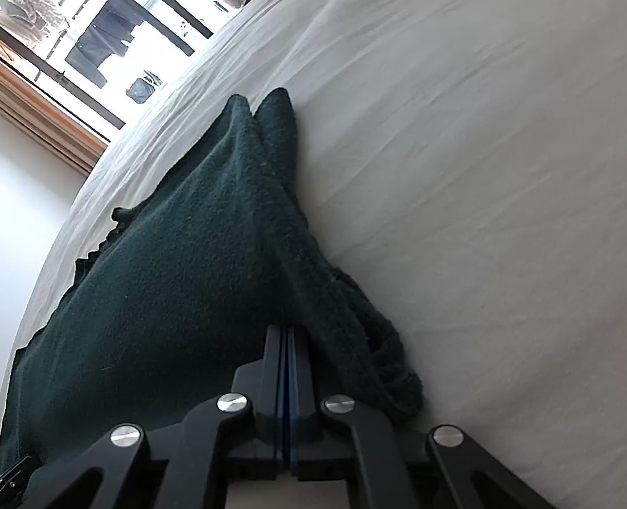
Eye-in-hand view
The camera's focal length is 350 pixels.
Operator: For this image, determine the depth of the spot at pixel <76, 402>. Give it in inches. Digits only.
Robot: 6.5
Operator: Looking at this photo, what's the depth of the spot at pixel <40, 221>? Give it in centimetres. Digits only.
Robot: 162.1
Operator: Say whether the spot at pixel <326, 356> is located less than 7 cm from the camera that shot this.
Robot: no
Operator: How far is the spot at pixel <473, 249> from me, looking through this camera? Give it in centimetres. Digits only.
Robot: 9.5
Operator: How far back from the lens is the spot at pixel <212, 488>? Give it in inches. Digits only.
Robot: 2.0
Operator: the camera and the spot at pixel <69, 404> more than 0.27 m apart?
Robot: no
